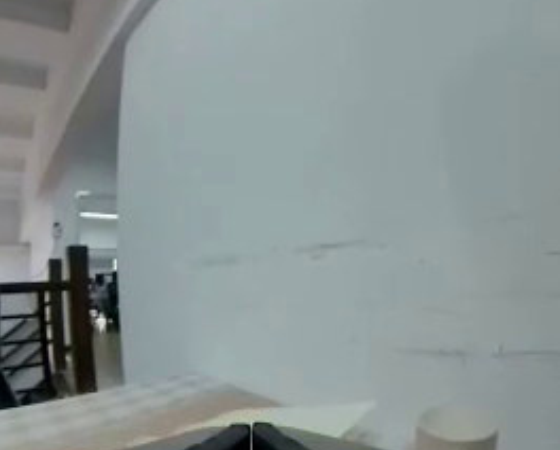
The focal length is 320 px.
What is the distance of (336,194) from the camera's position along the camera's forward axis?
1.664 ft

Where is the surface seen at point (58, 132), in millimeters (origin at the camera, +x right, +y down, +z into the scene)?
(-1822, -829, 2316)

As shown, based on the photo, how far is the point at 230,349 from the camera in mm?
659

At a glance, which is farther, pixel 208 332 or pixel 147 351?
pixel 147 351

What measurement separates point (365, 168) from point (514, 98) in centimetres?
21.6

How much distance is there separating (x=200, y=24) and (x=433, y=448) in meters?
1.064

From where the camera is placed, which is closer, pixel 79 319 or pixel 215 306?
pixel 215 306

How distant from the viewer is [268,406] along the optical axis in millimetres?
530

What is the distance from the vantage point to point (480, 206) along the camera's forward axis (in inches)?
14.16

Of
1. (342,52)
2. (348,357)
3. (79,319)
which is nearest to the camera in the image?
(348,357)

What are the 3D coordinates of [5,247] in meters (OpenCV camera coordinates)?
(-4.794, 0.250, 4.478)

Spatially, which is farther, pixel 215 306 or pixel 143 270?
pixel 143 270

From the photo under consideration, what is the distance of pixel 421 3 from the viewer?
0.422 meters

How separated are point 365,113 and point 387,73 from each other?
0.067 metres

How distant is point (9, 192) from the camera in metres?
4.565

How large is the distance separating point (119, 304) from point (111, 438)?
877 millimetres

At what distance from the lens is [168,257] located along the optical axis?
884mm

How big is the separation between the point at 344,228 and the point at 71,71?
2833 mm

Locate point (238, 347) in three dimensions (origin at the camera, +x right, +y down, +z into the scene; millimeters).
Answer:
(-85, 257, 641)

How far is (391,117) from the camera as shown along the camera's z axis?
1.476 ft

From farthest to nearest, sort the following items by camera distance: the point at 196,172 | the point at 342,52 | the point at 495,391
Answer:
the point at 196,172
the point at 342,52
the point at 495,391

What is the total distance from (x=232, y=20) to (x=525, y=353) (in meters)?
0.878

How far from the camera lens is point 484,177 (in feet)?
1.179
